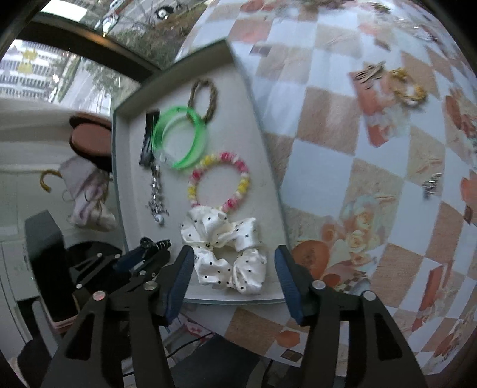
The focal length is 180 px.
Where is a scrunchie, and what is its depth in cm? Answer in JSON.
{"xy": [206, 229], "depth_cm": 16.8}
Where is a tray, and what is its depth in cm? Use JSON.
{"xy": [234, 129], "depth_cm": 18.7}
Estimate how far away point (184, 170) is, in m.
0.212
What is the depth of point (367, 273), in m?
0.142
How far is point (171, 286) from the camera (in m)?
0.077
